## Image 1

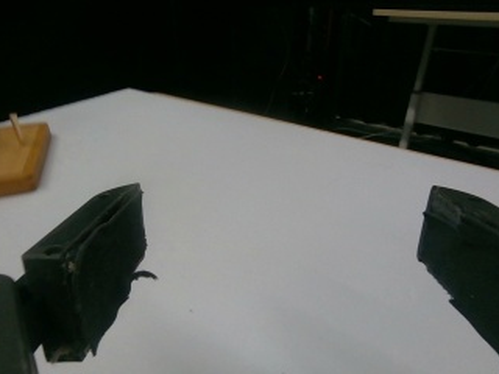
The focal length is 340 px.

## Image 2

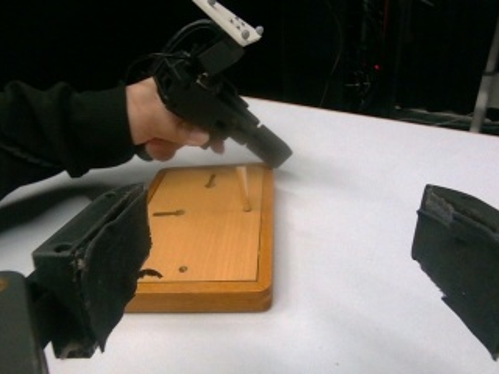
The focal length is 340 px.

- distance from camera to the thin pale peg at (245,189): 30.1 centimetres
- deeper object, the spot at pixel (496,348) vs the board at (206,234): The board at (206,234)
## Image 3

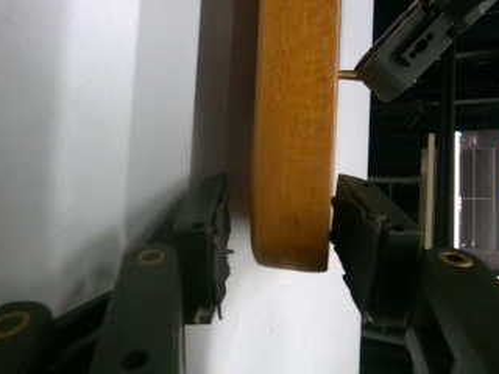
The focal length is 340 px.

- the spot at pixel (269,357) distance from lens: 17.1 centimetres
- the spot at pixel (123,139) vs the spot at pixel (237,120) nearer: The spot at pixel (123,139)
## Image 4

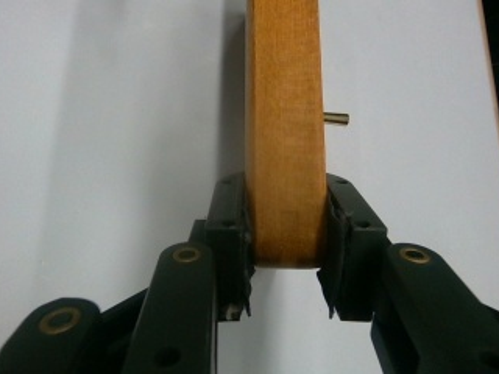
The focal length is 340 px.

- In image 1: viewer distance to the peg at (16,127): 42.9 centimetres
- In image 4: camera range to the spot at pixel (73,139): 16.5 centimetres
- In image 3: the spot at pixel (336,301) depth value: 31.9 centimetres
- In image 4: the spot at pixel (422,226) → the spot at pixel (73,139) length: 26.9 centimetres
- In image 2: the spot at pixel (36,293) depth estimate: 6.4 centimetres
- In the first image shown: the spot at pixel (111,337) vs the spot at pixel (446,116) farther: The spot at pixel (446,116)
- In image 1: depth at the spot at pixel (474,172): 40.2 centimetres
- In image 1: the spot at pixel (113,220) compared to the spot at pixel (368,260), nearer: The spot at pixel (113,220)
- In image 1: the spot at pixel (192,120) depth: 54.8 centimetres
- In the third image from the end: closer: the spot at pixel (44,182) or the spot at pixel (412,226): The spot at pixel (412,226)
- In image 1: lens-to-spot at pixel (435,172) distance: 40.1 centimetres
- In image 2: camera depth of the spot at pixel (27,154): 28.8 centimetres
